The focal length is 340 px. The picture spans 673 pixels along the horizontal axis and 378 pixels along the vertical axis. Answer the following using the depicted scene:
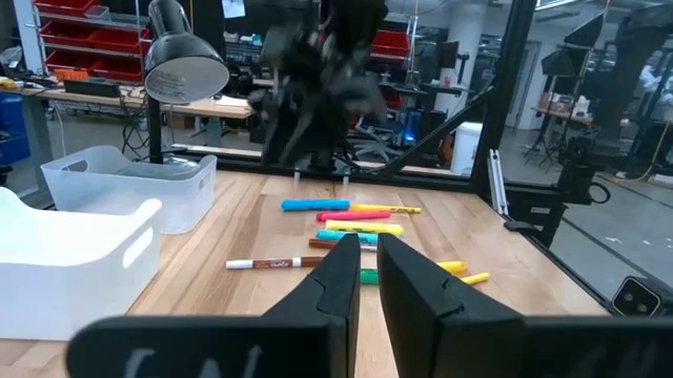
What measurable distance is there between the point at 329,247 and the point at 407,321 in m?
0.414

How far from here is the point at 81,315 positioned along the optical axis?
11.03 inches

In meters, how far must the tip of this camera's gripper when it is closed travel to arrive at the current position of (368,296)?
0.302

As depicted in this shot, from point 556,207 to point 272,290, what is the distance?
76.6cm

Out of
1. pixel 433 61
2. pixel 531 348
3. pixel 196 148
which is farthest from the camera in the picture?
pixel 433 61

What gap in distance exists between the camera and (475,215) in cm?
66.5

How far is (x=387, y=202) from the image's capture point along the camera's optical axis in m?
0.680

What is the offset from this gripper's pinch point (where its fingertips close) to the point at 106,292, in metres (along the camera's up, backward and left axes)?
(-0.067, -0.179, 0.210)

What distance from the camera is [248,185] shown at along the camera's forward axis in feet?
2.242

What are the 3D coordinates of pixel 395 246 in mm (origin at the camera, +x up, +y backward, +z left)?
(-15, -94, -16)

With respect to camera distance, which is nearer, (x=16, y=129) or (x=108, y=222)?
(x=108, y=222)

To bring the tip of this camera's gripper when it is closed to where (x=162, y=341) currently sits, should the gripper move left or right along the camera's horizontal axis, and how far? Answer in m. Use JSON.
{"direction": "left", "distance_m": 0.029}

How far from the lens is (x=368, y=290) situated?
40.4cm

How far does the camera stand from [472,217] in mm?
652

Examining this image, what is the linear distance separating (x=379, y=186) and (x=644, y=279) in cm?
47.4

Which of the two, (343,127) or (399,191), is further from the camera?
(399,191)

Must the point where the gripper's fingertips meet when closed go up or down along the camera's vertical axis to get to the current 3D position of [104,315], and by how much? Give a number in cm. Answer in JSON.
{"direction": "down", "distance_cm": 9.0}

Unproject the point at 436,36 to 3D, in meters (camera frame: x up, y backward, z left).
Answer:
(1.681, -3.642, -1.049)

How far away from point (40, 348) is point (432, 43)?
400.0 cm

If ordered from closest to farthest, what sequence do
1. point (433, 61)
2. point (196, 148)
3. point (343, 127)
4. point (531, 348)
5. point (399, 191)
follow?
point (531, 348) < point (343, 127) < point (399, 191) < point (196, 148) < point (433, 61)

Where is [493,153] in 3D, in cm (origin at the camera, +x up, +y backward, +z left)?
(8.6, -75.8, -34.5)

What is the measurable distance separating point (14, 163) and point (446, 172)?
3427mm

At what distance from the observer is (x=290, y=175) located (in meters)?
0.768

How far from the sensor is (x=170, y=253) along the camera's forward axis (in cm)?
42.9

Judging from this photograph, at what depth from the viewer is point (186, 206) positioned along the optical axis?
471mm

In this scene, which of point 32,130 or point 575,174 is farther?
point 32,130

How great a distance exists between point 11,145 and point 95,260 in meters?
3.409
